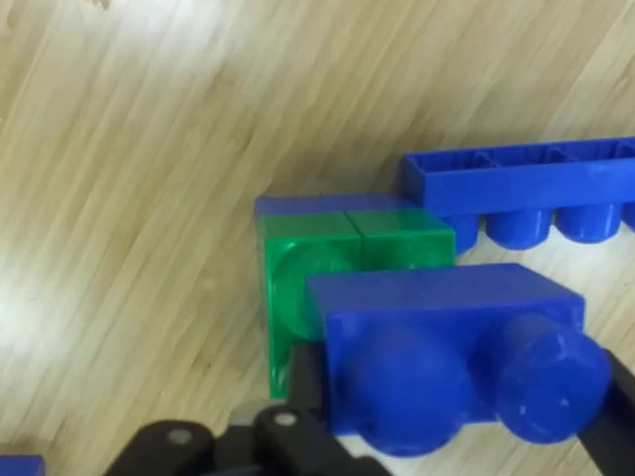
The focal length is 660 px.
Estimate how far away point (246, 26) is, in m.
0.254
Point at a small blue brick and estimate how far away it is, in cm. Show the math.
Pixel: (352, 202)
Edges: (255, 206), (410, 201)
Size in pixels = sqrt((410 - 255)^2 + (206 - 201)^2) = 155 px
Actual size ≈ 6.0 cm
Depth = focal length * actual size / size in pixels = 660 * 6.0 / 155 = 25.5 cm
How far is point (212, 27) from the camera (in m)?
0.252
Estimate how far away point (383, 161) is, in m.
0.279
